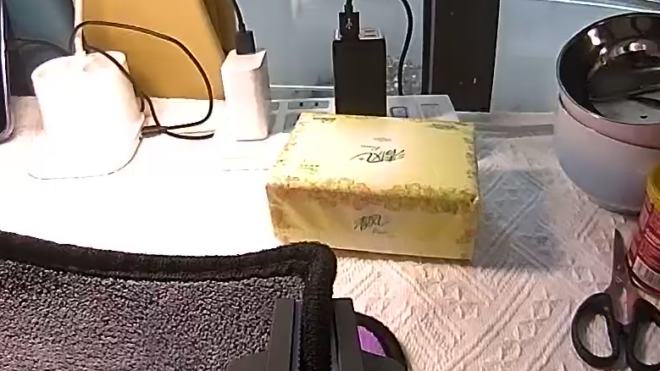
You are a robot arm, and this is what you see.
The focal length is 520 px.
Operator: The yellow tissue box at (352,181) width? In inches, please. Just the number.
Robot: 4.6
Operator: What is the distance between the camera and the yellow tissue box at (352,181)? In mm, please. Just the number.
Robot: 286
